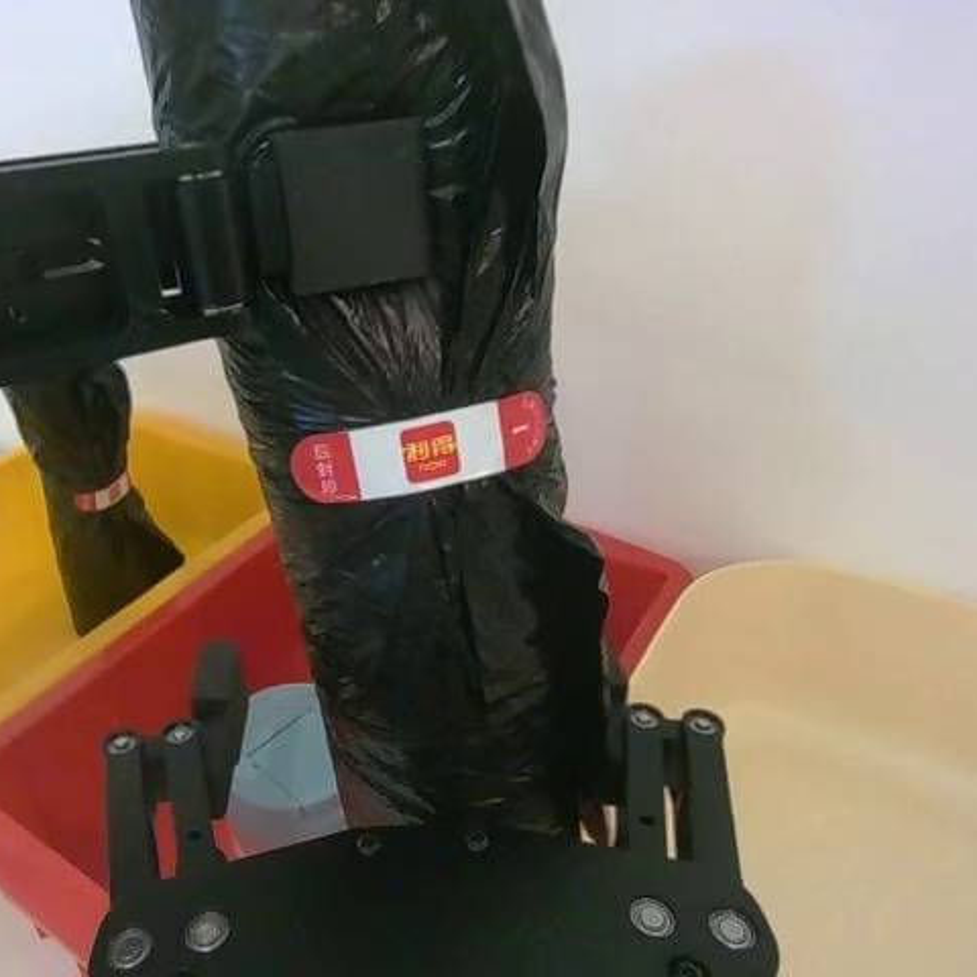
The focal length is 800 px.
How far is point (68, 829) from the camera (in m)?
0.30
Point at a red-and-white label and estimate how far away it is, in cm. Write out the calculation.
Position in the image: (477, 442)
Edges: (295, 478), (547, 427)
Apparent span = √((547 - 295)² + (478 - 427)²) = 257 px
Actual span ≈ 4.0 cm
Distance = focal length · actual span / apparent span = 800 · 4.0 / 257 = 12.5 cm
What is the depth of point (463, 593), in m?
0.13
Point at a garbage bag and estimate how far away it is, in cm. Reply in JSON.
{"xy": [454, 601], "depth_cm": 13.1}
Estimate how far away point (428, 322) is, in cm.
11.6
